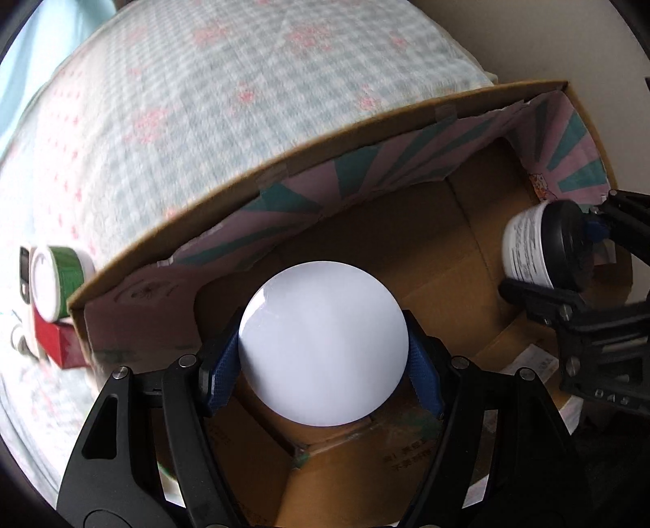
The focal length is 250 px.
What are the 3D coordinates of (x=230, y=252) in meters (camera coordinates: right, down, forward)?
(-0.043, 0.002, 0.107)

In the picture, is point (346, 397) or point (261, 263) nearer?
point (346, 397)

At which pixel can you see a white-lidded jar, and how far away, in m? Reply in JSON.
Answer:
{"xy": [323, 345], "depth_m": 0.089}

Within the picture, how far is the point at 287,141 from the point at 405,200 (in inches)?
3.71

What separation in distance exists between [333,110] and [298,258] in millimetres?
114

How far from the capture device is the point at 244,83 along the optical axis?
0.168 meters

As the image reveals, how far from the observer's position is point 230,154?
166 millimetres

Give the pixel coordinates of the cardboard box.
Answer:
(325,134)

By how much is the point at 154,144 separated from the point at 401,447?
0.288m

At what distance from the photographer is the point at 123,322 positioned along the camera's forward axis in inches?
3.40

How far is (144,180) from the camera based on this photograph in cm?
16.1

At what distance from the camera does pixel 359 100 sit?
0.171 meters

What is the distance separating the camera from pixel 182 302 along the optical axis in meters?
0.134

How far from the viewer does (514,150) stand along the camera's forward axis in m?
0.163

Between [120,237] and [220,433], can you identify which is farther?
[120,237]

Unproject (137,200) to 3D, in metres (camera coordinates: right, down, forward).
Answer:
(-0.154, -0.040, 0.160)

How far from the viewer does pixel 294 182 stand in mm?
79

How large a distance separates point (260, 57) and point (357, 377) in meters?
0.245
